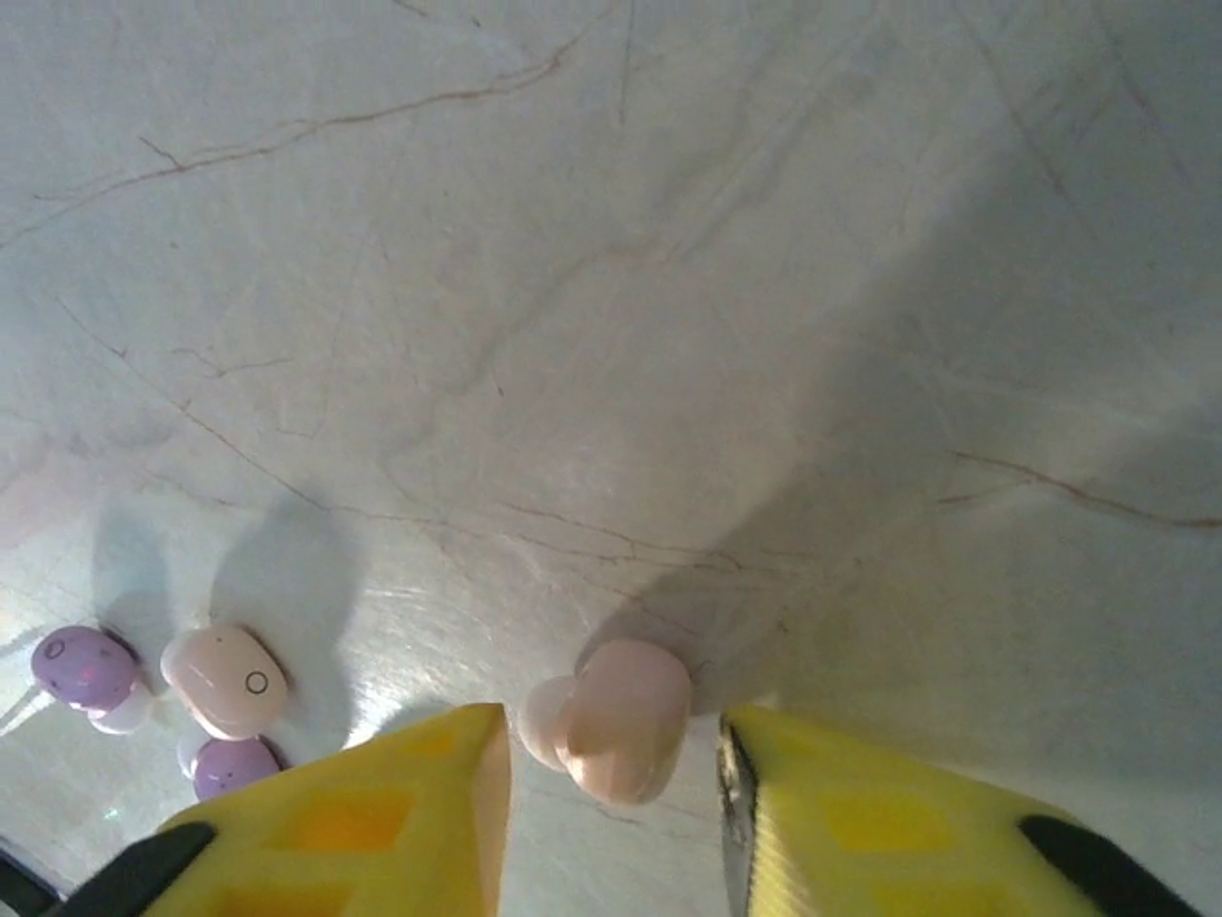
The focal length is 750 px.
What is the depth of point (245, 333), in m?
0.108
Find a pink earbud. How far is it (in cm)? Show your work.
Location: (615, 717)
Edge pixels: (571, 778), (657, 645)
Size in pixels = √((657 - 571)² + (778 - 645)²) = 158 px
Actual size ≈ 1.9 cm
Depth = focal length × actual size / size in pixels = 750 × 1.9 / 158 = 9.0 cm
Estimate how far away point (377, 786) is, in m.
0.070
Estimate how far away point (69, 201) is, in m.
0.114
